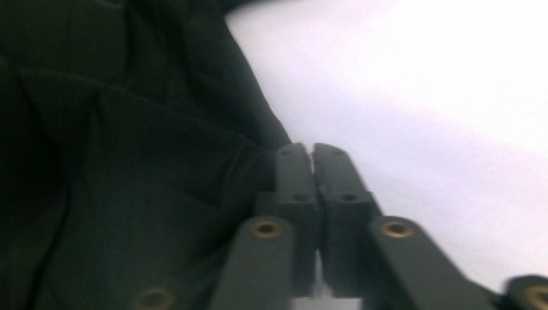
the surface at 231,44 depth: 164mm
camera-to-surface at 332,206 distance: 78mm
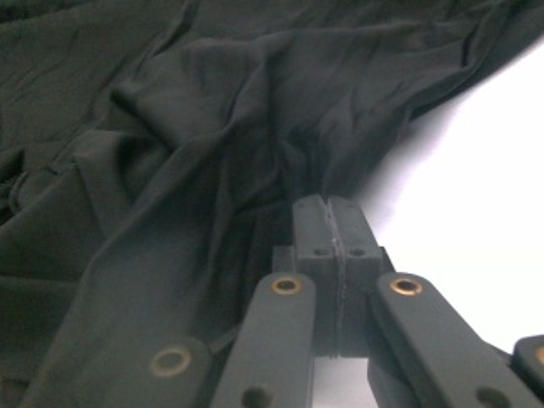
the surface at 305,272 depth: 78mm
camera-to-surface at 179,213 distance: 131mm
